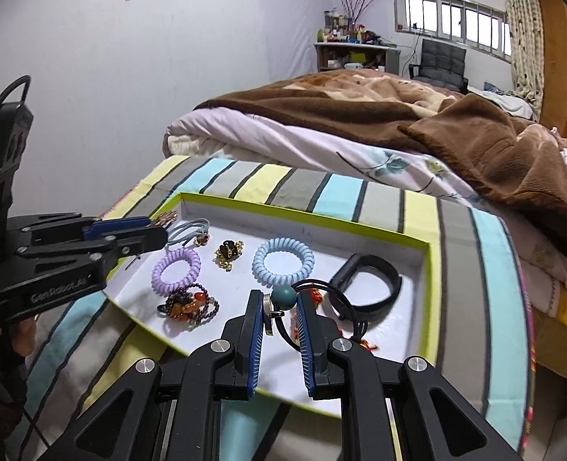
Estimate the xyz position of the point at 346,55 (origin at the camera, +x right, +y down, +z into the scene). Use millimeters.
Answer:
(634, -1745, 1948)

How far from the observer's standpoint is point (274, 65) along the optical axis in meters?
1.634

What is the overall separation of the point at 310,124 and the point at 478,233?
0.482 metres

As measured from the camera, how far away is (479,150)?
0.388 metres

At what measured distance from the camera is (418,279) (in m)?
0.193

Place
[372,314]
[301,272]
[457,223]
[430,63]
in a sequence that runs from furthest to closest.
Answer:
[430,63] → [457,223] → [301,272] → [372,314]

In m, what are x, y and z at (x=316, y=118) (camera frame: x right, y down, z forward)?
(0.091, -0.303, 0.615)

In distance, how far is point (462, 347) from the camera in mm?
144

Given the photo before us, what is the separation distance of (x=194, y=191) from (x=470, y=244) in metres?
0.360

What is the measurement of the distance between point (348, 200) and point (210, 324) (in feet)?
0.658

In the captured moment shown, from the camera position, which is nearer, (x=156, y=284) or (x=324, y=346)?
(x=324, y=346)

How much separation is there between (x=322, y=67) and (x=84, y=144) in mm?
2129

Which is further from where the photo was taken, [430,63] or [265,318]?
[430,63]

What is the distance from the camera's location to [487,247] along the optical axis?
212mm

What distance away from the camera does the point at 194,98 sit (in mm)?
1266

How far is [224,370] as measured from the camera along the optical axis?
0.226 ft

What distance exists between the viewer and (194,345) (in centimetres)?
17.2

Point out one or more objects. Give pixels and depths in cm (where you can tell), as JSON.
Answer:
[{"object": "black band", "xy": [368, 284]}, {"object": "teal bead", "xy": [281, 297], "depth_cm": 11.5}, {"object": "purple spiral tie", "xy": [176, 269]}, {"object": "light blue spiral tie", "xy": [283, 261]}]
